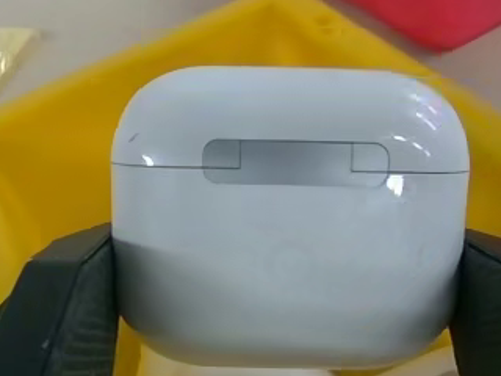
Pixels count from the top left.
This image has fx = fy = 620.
Estimate the white case's real width, not how big it looks in the image. Answer in millimetres.
51 millimeters
